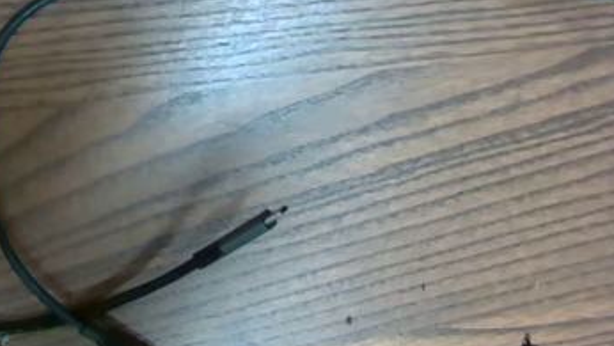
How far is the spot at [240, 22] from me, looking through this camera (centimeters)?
22.8 cm

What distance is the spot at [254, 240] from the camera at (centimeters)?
24.5 cm

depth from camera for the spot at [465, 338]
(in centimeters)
27.9 cm

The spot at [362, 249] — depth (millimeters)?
258 mm

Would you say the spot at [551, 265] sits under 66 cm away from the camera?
Yep

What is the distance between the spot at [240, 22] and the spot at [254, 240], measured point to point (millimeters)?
90 mm

